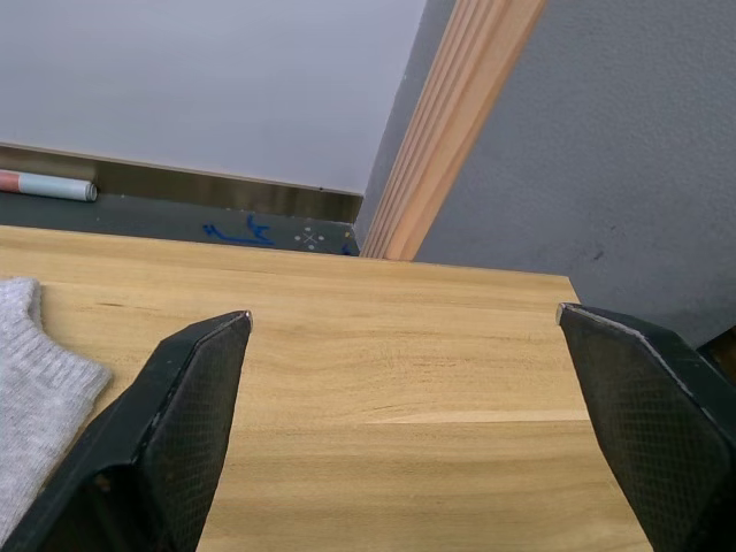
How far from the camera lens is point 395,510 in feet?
0.59

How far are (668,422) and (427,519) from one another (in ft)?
0.46

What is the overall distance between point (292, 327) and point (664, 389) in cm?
18.5

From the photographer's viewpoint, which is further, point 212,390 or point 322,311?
point 322,311

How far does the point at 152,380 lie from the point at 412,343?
7.13 inches

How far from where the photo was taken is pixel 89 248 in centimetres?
23.5

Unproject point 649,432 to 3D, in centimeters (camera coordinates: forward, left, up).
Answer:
(7.2, -4.5, -2.6)

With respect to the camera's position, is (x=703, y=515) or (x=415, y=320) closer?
(x=703, y=515)

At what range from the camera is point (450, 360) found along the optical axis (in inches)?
9.37

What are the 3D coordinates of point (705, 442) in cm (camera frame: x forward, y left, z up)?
(6.0, -4.6, -2.3)

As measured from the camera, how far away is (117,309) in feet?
0.71

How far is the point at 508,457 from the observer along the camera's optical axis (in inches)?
8.24

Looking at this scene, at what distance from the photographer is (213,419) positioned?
0.262ft

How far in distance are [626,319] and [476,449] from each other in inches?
5.62

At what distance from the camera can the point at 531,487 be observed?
0.20m

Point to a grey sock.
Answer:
(33, 385)

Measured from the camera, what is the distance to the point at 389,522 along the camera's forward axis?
17.8cm

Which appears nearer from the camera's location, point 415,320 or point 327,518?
point 327,518
